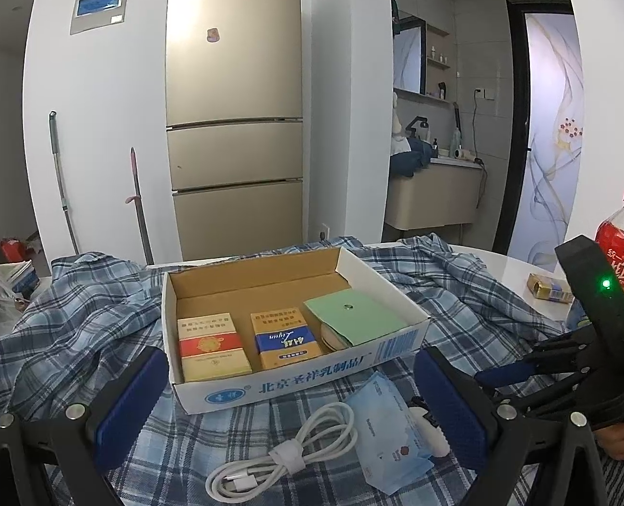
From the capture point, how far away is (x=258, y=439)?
183 millimetres

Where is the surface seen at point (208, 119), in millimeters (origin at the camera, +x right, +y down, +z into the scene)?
(-370, -493, 949)

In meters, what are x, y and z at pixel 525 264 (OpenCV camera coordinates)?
(0.450, 0.019, 0.500)

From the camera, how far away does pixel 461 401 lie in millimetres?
68

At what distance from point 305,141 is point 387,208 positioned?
612 millimetres

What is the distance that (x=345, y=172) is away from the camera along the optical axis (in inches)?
53.68

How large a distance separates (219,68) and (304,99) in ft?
2.487

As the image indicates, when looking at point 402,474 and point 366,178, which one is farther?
point 366,178

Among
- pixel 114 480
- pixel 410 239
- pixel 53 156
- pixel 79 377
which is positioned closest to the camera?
pixel 114 480

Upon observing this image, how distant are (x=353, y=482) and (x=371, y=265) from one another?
0.323 metres

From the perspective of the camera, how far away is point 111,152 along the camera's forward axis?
1.221 meters

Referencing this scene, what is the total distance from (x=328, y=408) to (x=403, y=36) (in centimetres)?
235.6

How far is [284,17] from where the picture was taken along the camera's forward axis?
87.4cm

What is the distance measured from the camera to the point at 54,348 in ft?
0.690

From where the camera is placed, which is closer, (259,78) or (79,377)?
(79,377)

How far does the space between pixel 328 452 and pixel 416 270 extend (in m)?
0.309

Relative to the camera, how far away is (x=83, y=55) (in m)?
0.923

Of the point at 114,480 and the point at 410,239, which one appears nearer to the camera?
the point at 114,480

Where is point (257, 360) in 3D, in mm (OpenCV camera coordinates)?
(-50, 100, 259)

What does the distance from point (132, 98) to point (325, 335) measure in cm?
154.6

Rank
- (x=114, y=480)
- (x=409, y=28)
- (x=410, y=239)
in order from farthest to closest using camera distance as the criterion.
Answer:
(x=409, y=28), (x=410, y=239), (x=114, y=480)

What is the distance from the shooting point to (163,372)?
0.296 feet

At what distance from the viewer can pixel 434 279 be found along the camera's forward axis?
39.3cm
